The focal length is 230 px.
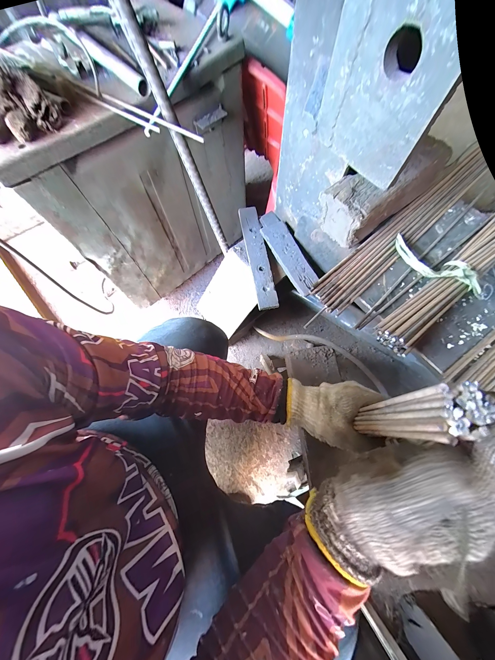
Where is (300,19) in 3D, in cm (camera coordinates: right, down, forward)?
(7.0, -41.4, 31.0)

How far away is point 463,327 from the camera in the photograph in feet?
1.23

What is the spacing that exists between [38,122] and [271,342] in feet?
2.24

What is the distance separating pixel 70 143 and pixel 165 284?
1.366ft

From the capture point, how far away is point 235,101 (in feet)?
1.78

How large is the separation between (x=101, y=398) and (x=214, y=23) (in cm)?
69.2

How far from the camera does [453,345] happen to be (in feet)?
1.20

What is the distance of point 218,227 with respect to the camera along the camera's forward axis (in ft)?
1.85

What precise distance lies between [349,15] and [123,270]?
58.3cm

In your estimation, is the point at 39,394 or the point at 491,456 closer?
the point at 491,456

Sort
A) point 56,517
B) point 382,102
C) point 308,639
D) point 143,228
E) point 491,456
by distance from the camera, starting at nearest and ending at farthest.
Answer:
point 491,456 < point 56,517 < point 308,639 < point 382,102 < point 143,228

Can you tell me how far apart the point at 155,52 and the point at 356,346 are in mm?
845

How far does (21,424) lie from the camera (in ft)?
0.51

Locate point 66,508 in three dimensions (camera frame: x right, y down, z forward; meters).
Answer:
(-0.132, 0.130, 0.170)

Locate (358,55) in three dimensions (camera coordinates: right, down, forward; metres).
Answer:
(0.105, -0.260, 0.220)

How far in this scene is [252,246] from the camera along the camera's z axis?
600mm

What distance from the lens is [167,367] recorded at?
30.4cm

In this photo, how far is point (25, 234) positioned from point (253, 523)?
1.32 meters

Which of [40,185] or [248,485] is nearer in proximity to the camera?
[40,185]

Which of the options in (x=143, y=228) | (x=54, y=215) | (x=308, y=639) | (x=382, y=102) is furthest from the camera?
(x=143, y=228)

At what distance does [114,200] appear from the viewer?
0.46 m

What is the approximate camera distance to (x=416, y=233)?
427 millimetres

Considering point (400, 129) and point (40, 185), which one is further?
point (40, 185)
